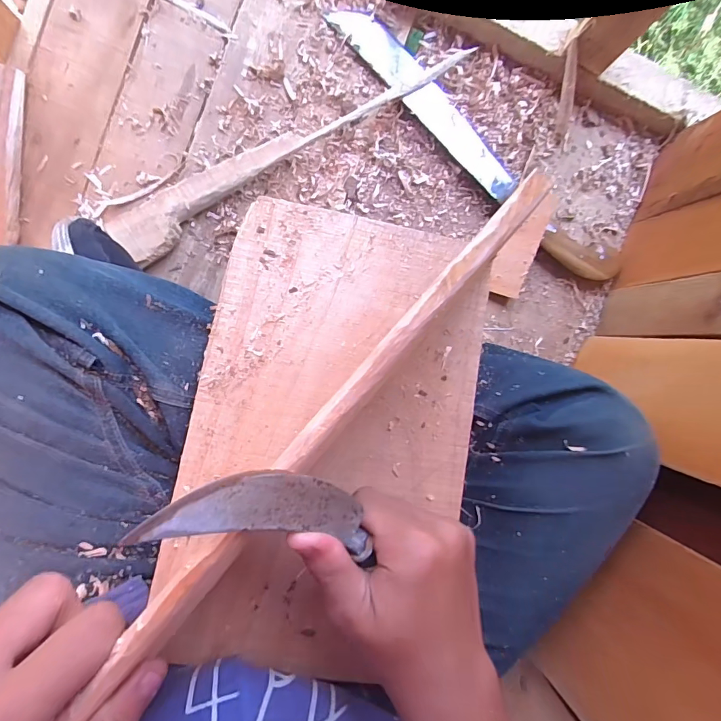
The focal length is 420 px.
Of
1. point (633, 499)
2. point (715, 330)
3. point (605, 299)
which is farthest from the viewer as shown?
point (605, 299)

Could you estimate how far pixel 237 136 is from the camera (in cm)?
46.2

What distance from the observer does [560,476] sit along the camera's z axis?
0.317m

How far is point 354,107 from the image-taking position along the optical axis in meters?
0.465

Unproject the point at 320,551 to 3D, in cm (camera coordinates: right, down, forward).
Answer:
(-1.7, 8.2, 17.9)

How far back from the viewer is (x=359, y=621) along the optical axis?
192mm

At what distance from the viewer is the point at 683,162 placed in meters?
0.466

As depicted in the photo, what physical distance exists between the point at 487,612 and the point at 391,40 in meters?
0.580

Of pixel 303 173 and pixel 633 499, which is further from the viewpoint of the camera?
pixel 303 173

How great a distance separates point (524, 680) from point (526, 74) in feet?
2.170

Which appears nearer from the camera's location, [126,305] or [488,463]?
[126,305]

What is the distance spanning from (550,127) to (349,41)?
0.252 metres

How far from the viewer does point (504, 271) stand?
19.15 inches

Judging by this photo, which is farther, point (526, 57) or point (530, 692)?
point (526, 57)

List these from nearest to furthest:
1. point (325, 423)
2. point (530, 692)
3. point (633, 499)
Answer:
point (325, 423) < point (633, 499) < point (530, 692)

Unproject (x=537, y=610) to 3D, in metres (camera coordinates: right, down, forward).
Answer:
(0.136, 0.192, 0.322)

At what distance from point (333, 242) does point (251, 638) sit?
28.4 centimetres

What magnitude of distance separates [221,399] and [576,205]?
1.558ft

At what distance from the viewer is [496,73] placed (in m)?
0.487

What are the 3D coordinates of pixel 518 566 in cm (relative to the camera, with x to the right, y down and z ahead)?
(11.9, 15.6, 31.6)

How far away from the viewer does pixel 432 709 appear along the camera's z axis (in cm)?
20.4

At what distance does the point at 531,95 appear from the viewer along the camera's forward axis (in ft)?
1.617

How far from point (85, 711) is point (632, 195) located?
26.08 inches
